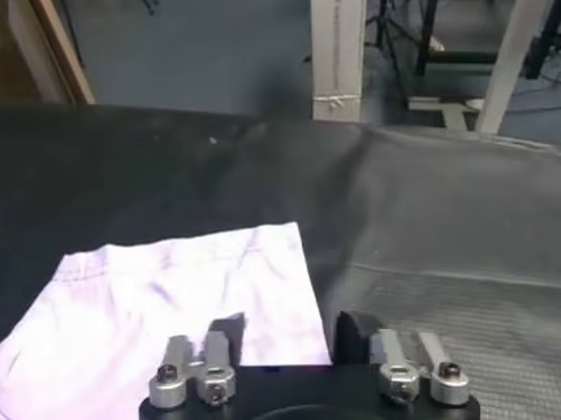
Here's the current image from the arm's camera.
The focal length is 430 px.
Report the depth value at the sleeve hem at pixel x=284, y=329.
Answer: 24.6 cm
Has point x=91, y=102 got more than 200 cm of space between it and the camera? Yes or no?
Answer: No
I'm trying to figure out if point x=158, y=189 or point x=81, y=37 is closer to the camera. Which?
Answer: Point x=158, y=189
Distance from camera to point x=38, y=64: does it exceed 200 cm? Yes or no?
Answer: No
